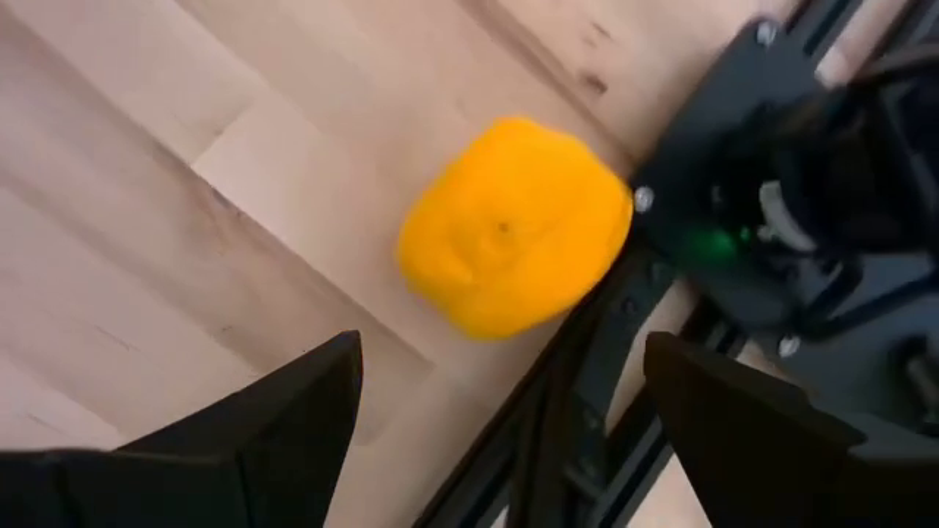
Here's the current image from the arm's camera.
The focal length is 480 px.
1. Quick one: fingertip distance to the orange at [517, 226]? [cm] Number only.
5.0
